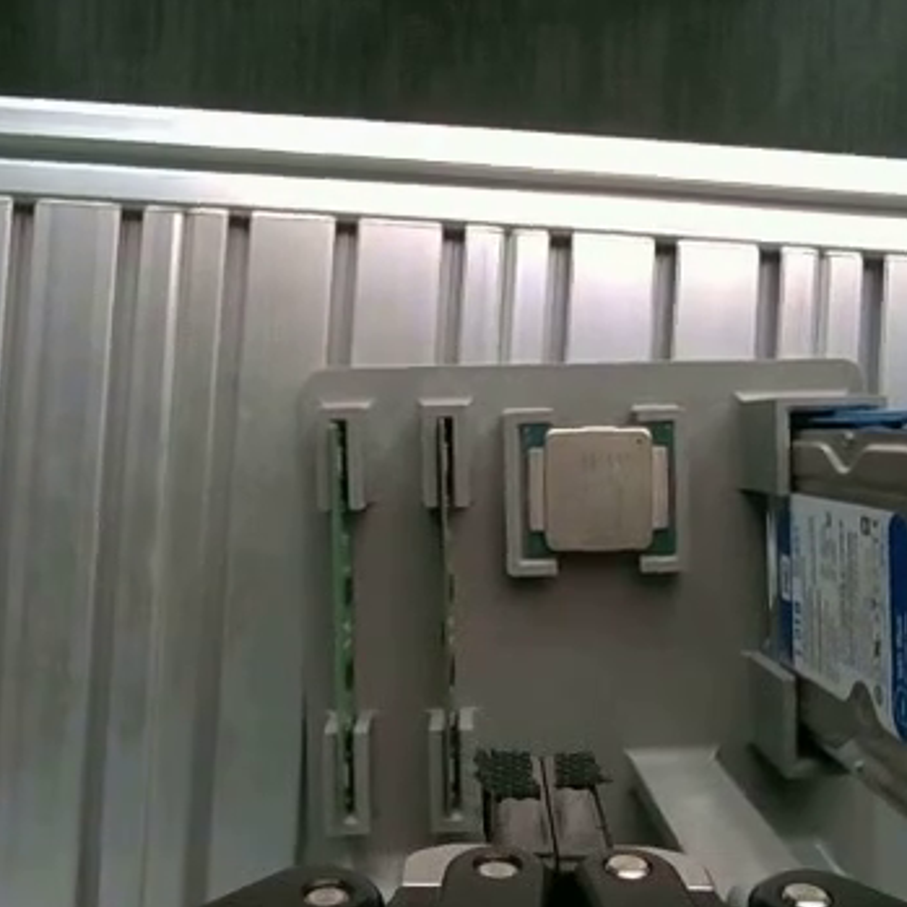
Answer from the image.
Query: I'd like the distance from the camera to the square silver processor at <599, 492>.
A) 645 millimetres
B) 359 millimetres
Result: B) 359 millimetres
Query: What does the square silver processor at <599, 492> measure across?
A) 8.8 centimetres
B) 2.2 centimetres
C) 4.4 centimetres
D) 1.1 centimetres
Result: C) 4.4 centimetres
